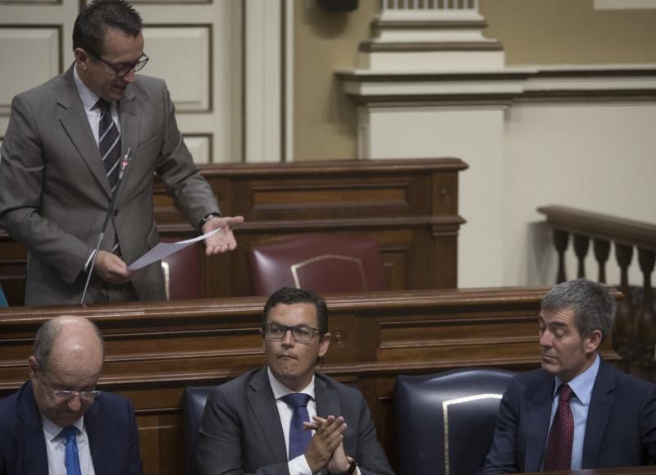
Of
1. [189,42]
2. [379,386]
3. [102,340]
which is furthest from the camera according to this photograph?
[189,42]

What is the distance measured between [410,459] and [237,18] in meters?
5.26

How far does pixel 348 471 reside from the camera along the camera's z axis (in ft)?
18.9

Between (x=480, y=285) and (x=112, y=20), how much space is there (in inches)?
226

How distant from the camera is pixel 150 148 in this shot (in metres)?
6.52

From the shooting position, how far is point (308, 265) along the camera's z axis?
8492mm

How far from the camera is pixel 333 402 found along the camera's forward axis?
6047 millimetres

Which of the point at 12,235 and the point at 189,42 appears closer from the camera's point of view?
the point at 12,235

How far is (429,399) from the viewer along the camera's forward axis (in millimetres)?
6453

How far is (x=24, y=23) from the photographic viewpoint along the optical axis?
1094 centimetres

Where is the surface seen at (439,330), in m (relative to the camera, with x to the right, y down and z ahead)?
(0.32, 0.26, 6.79)

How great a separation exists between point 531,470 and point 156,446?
39.5 inches

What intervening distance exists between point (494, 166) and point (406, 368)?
497cm

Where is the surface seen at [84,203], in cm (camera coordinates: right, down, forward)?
(-65, -9, 637)

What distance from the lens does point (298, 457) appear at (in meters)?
5.76

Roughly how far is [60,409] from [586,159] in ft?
23.2

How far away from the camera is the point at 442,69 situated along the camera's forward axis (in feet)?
37.4

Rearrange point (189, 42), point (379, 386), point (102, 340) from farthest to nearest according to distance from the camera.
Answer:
1. point (189, 42)
2. point (379, 386)
3. point (102, 340)

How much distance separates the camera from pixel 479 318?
682 centimetres

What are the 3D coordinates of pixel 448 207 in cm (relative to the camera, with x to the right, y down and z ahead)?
(48, -12, 954)

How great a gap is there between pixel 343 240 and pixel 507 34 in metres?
3.45
